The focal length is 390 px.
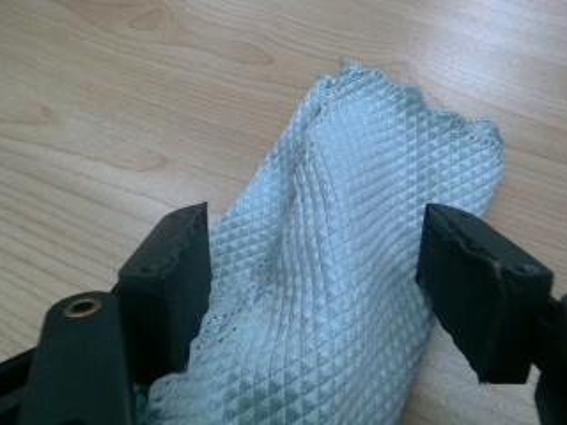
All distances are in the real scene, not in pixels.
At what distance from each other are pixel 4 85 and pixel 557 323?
7.32 inches

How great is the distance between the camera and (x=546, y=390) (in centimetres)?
6.1

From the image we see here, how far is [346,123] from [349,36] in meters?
0.072

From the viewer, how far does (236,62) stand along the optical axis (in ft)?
0.495

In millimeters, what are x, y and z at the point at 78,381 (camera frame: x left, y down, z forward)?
(27, 22, 50)

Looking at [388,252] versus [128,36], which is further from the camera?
[128,36]

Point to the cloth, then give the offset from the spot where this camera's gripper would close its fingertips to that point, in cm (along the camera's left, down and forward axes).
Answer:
(353, 266), offset (-0.6, 0.5, -2.8)

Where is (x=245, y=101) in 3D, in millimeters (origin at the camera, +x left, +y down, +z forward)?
(14, -41, 142)

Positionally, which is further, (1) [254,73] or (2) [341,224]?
(1) [254,73]

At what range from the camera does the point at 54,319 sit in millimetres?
61

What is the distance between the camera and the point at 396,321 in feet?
0.283

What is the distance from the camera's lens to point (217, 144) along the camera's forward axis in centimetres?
13.4

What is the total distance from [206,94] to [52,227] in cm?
7.0

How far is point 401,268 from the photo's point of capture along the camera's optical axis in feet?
0.301

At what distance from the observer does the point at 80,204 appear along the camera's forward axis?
0.124 metres

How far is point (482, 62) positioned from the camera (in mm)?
150

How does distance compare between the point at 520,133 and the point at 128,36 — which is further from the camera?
the point at 128,36

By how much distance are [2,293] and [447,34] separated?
0.184 metres
